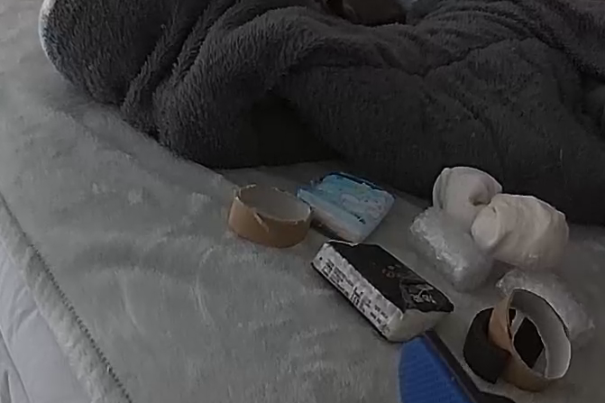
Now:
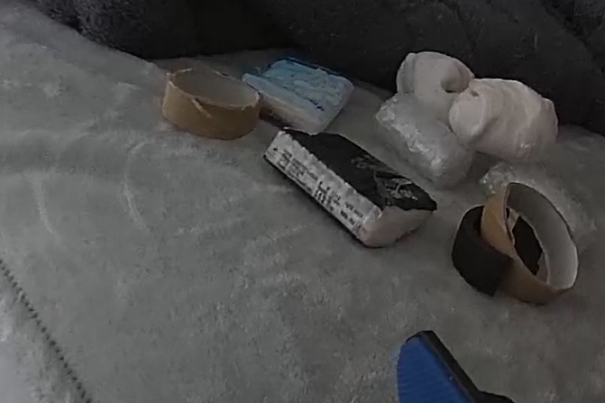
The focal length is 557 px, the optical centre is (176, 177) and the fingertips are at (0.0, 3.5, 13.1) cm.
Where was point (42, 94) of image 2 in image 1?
[127, 200]
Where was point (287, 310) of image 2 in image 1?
[320, 391]
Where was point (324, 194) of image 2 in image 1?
[358, 297]
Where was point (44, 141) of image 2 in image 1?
[129, 243]
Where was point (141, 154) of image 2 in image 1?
[210, 260]
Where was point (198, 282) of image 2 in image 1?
[252, 367]
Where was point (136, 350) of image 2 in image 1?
out of view
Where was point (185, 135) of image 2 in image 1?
[247, 243]
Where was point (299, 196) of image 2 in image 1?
[338, 298]
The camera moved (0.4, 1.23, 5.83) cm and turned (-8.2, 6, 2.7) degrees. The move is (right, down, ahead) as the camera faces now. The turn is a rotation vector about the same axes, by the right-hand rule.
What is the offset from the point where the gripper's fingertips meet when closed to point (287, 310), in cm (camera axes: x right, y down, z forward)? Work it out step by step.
Match in image 1: (320, 391)
Lens distortion: too large to triangulate
Estimated depth ≈ 19.9 cm
Right of the camera ≈ 4.1 cm
Down from the camera ≈ 4.9 cm
Offset = (right, down, depth) - fingertips = (4.1, 4.9, 19.9) - (0.0, 3.5, 13.1) = (4.1, 1.4, 6.8) cm
Between the fingers? no
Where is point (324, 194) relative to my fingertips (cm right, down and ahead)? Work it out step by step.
Match in image 1: (358, 297)
Lens distortion: too large to triangulate
Estimated depth ≈ 24.1 cm
Right of the camera ≈ 6.6 cm
Down from the camera ≈ 0.7 cm
Offset = (right, down, depth) - fingertips = (6.6, 0.7, 24.1) - (0.0, 3.5, 13.1) = (6.6, -2.8, 11.0) cm
Between the fingers? no
